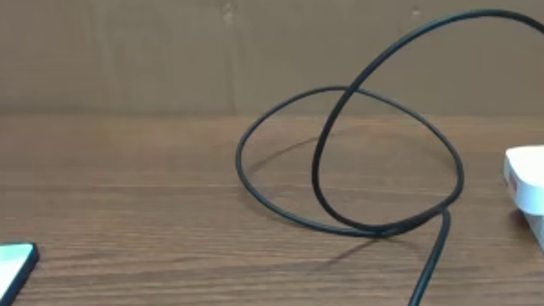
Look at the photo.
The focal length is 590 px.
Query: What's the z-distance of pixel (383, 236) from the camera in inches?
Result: 16.8
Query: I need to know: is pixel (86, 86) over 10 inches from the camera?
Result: yes
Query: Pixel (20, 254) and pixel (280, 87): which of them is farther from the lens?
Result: pixel (280, 87)
